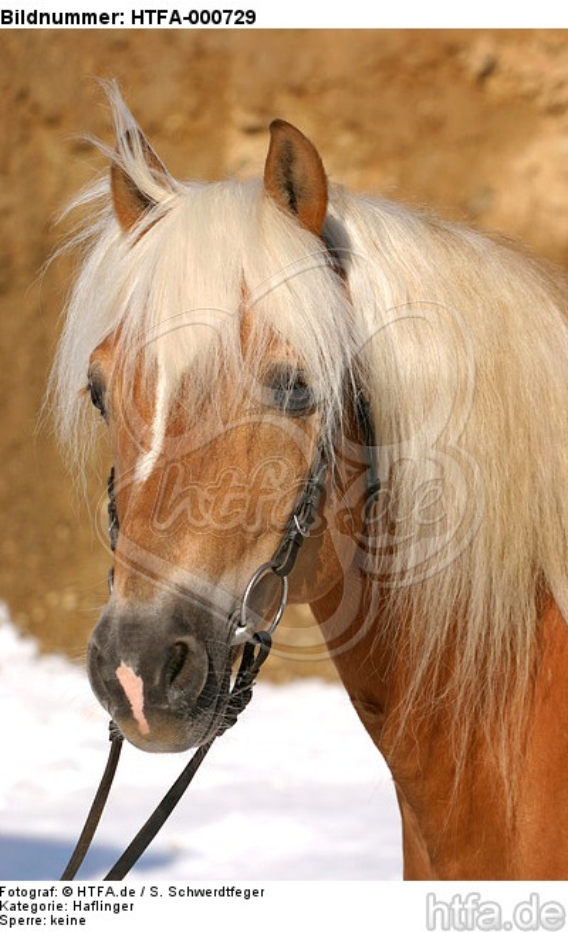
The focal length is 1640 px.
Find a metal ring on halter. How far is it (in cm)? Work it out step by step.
Position in the image: (242, 615)
Opposite edges: (240, 642), (276, 564)
Size in the image = √((276 - 240)² + (642 - 564)²) = 86 px
Real size ≈ 7.5 cm
Depth = focal length · real size / size in the image = 1640 · 7.5 / 86 = 143.0 cm
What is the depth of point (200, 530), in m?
1.394
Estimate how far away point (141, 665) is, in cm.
136.7
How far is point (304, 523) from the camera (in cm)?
145.4
